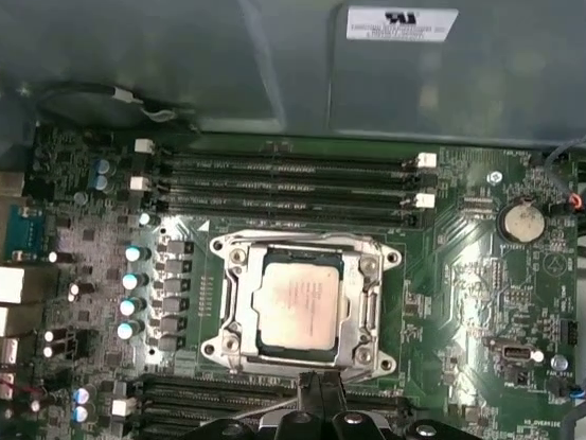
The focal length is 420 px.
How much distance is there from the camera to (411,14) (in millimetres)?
116

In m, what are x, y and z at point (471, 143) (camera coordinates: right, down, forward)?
(0.096, -0.041, 0.226)

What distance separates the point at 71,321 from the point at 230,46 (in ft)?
0.581

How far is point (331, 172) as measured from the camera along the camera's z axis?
0.750 ft

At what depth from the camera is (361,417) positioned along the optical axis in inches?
4.47

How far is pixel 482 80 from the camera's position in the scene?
15.3 cm

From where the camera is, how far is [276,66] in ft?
0.508

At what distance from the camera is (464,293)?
0.720 feet

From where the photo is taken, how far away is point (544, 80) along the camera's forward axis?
0.149 m

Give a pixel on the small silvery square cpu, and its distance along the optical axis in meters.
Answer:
[296, 302], 0.216 meters

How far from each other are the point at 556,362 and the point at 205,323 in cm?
18.3

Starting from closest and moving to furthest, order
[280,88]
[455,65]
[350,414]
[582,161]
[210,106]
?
[350,414] → [455,65] → [280,88] → [210,106] → [582,161]

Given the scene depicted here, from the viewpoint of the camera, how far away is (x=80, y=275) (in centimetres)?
23.3

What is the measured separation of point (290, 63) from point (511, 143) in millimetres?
137

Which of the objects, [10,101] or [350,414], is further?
[10,101]

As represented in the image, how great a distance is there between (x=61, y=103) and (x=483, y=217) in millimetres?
217

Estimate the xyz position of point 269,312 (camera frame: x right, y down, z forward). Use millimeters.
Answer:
(-12, 48, 217)

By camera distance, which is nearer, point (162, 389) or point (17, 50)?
point (17, 50)
